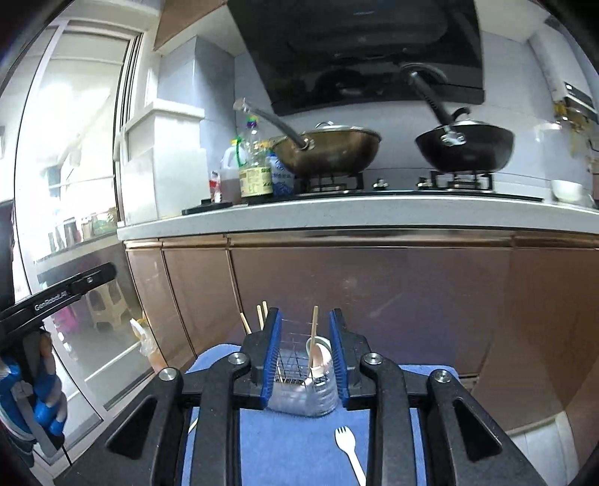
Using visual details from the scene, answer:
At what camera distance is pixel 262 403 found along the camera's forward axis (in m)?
0.068

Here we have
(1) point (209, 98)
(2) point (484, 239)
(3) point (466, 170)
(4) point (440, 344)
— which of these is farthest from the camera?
(1) point (209, 98)

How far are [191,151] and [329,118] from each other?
56.8cm

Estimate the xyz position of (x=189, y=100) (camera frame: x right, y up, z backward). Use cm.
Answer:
(-45.7, 61.5, -67.8)

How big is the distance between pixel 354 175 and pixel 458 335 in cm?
51.5

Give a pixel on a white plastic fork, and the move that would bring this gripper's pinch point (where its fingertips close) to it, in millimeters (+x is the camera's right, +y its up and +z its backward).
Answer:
(348, 449), offset (65, -257, -122)

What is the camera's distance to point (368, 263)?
1.264 ft

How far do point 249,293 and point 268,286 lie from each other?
5.6 cm

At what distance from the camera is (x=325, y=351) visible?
0.306 metres

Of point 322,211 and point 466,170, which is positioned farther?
point 466,170

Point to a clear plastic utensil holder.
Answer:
[303, 389]

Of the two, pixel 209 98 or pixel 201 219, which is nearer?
pixel 201 219

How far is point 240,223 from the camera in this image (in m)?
0.441

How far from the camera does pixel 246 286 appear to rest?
1.616 ft

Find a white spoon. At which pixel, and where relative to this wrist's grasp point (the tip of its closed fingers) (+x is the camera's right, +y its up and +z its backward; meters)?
(318, 355), offset (0.019, -0.109, -0.180)

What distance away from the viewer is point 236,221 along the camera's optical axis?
1.454 feet

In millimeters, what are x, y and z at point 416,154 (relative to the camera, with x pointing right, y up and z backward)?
(441, 397, -772)

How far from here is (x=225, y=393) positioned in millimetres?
62

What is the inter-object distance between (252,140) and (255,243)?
0.396 metres

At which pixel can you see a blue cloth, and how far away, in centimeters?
(292,445), 27.3 centimeters

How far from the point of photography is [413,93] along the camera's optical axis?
64.8 centimetres
